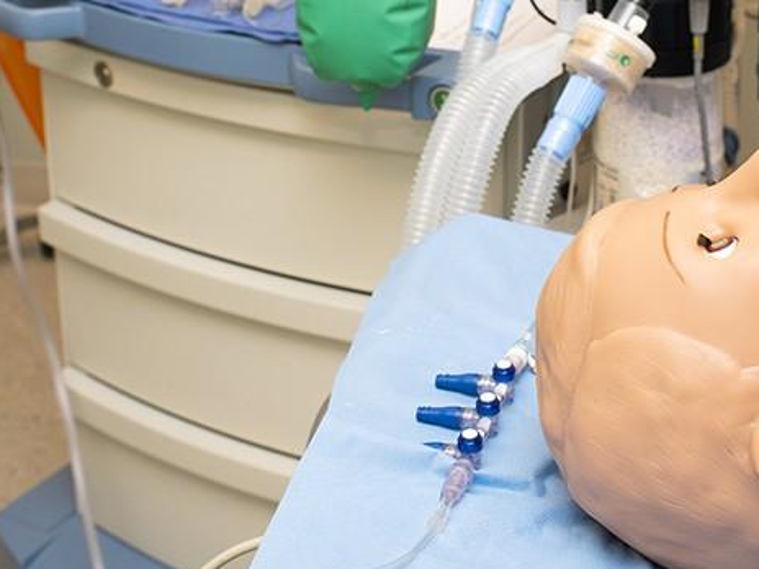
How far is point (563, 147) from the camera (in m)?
1.384
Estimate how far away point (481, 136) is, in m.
1.477
